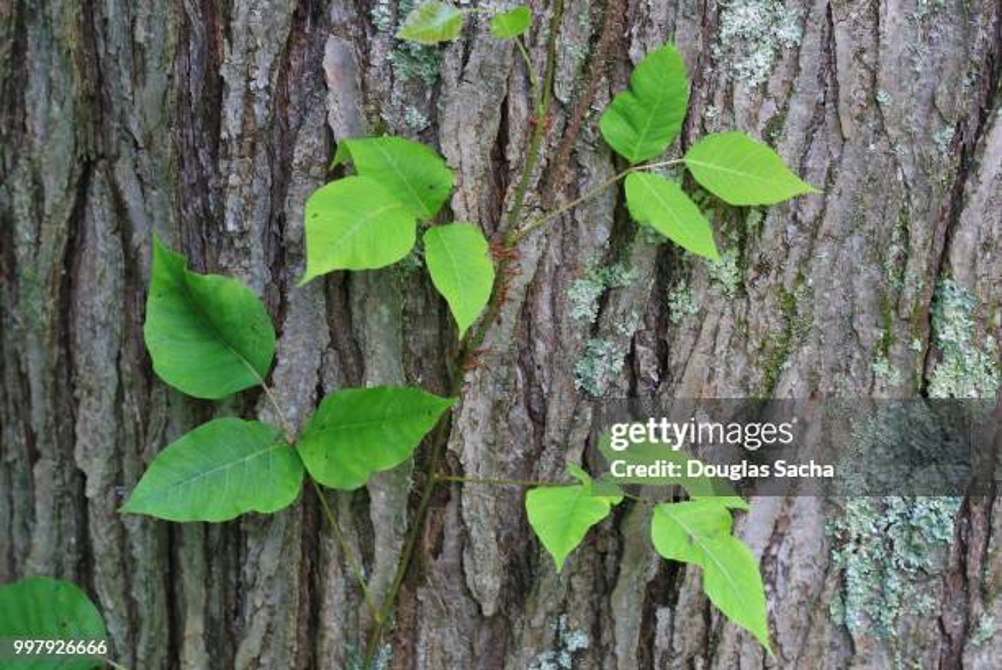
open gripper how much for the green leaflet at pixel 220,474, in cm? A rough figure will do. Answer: 4
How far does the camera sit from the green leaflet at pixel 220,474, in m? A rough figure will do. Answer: 0.61
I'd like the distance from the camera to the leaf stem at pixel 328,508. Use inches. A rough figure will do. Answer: 25
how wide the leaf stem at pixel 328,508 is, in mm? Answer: 2
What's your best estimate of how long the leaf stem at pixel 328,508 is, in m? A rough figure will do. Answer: 0.13
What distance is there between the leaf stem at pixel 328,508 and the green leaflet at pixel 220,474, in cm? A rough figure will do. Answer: 5
